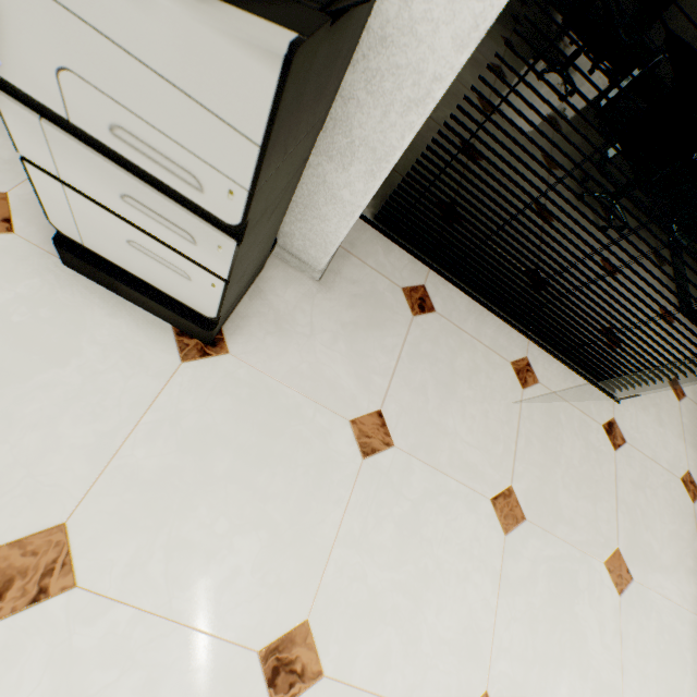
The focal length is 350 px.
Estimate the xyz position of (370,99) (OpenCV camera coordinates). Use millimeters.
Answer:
(57, -637, 892)

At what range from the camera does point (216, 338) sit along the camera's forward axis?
127 cm

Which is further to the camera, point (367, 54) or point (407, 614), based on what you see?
point (407, 614)

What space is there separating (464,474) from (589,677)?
96 centimetres

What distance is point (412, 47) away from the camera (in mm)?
778

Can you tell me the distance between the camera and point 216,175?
25.0 inches

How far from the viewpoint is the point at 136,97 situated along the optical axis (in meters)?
0.56

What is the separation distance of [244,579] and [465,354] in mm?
1357

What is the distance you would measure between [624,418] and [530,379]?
0.82 meters

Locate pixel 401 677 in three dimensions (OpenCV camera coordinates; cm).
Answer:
(17, 108, 115)

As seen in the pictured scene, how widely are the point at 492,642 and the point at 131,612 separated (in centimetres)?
127

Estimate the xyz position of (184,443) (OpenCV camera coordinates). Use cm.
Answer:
(-52, 30, 111)

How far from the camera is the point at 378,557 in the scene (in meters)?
1.25

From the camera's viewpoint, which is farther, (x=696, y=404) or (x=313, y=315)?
(x=696, y=404)

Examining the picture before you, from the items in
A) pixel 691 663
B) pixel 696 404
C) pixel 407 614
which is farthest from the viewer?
pixel 696 404

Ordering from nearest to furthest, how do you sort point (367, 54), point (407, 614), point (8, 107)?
1. point (8, 107)
2. point (367, 54)
3. point (407, 614)

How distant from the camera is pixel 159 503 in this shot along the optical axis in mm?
1028

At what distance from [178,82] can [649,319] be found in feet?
6.99

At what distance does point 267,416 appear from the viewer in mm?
1251

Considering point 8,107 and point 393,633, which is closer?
point 8,107

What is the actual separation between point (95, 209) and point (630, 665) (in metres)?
2.68

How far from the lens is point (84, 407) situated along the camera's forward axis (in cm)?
103

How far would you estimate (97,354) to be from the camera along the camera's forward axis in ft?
3.58
